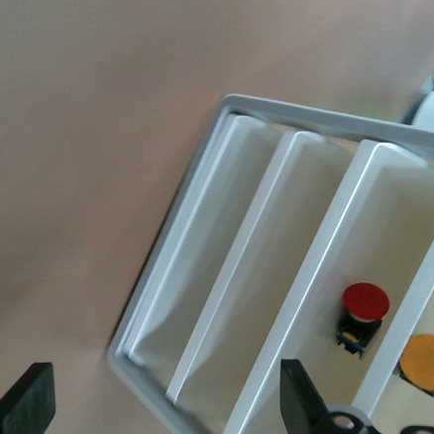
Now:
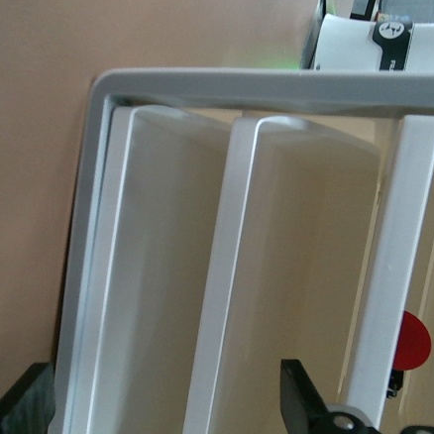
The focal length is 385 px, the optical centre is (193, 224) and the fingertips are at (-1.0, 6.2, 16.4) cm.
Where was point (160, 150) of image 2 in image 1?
[246, 144]
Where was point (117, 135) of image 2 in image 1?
[224, 129]
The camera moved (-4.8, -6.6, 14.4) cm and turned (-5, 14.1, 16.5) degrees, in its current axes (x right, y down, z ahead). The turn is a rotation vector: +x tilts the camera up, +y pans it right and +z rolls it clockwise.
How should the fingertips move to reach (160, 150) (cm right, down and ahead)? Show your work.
In image 1: (246, 144)
Lens distortion: small
Corrected for the turn = (246, 144) rotated by (5, -14.1, -16.5) degrees = (122, 110)
Disparity in y = 110 - 150 = -40 px
Pixels from centre = 110 - 224 = -114 px
Depth = (focal length · move down - pixels from centre · move ahead) / disparity = (385 · (-6.6) - (-114) · 14.4) / (-40) = (-2541 - (-1641.6)) / (-40) = -899.4 / (-40) = 22.5 cm
Right of the camera = (x - centre x) · depth / focal length = (160 - 193) · 22.5 / 385 = -1.9 cm
Down from the camera = (y - centre y) · depth / focal length = (150 - 224) · 22.5 / 385 = -4.3 cm
Offset = (right, down, depth) - fingertips = (-1.9, -4.3, 22.5) - (-1.0, 6.2, 16.4) = (-0.9, -10.5, 6.1) cm
Between the fingers? no
